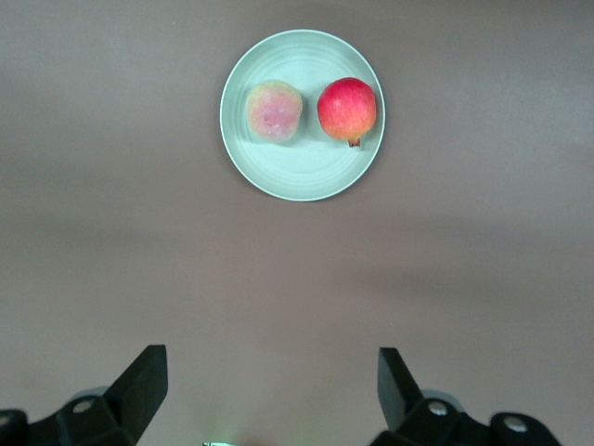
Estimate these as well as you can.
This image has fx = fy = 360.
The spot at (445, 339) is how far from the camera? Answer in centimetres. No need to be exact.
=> 59 cm
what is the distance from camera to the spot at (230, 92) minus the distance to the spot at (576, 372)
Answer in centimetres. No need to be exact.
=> -11 cm
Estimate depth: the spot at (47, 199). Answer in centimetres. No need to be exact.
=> 56 cm
